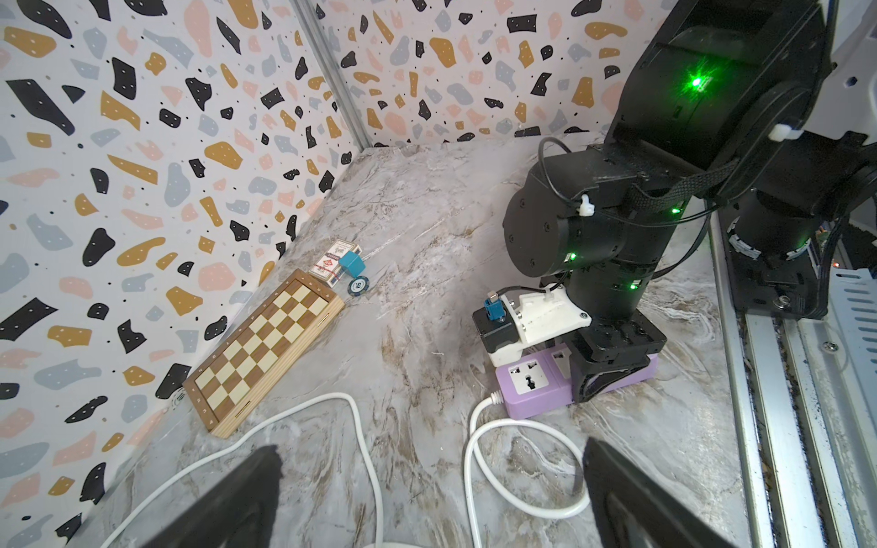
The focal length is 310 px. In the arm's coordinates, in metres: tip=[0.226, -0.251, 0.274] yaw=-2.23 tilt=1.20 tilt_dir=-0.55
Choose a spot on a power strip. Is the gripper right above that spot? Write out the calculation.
Power strip: at (534, 379)
Going straight down, the gripper lands at: (511, 532)
Offset right in the image: about 0.047 m
Offset up in the image: about 0.116 m
Image right, in the arm's axes = (cos(yaw), sin(yaw)) = (cos(-2.23), sin(-2.23)) = (-0.612, -0.790)
Image up, in the arm's axes = (-sin(yaw), cos(yaw)) = (0.790, -0.612)
Move = offset right * image right + offset up * image up = 0.047 * (-0.612, -0.790) + 0.116 * (0.790, -0.612) = (0.063, -0.108) m
Target = tip + move = (0.226, -0.251) + (0.063, -0.108) = (0.289, -0.359) m
Distance to move = sqrt(0.063^2 + (-0.108)^2) = 0.125 m
Lined up (within 0.02 m)? 0.125 >= 0.02, so no
